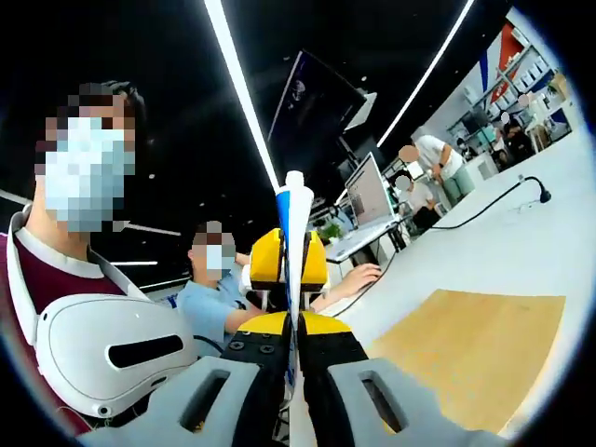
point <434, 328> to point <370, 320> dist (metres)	0.17
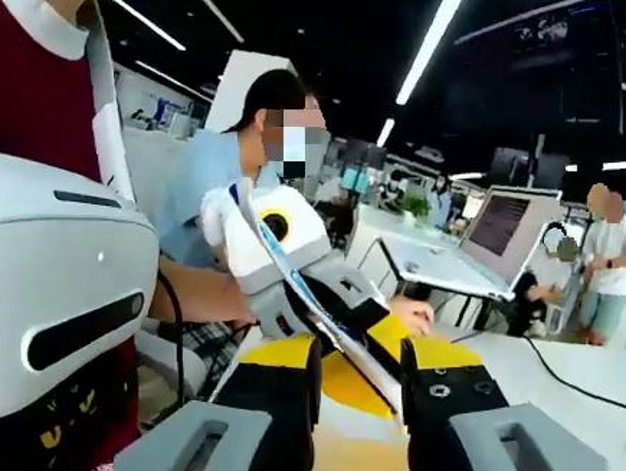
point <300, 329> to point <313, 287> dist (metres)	0.04
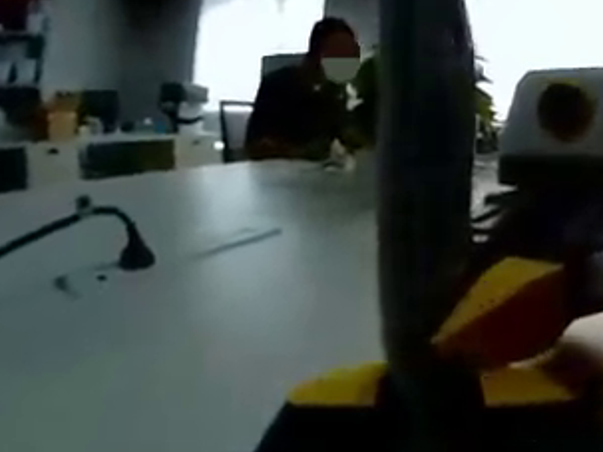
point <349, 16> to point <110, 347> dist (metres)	3.16
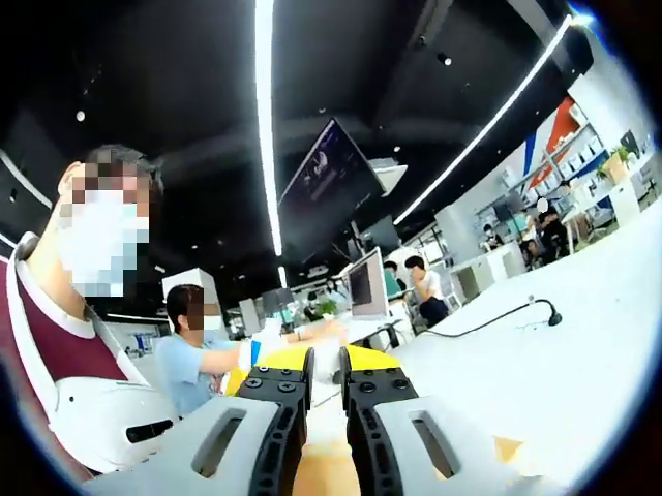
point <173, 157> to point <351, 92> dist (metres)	2.31
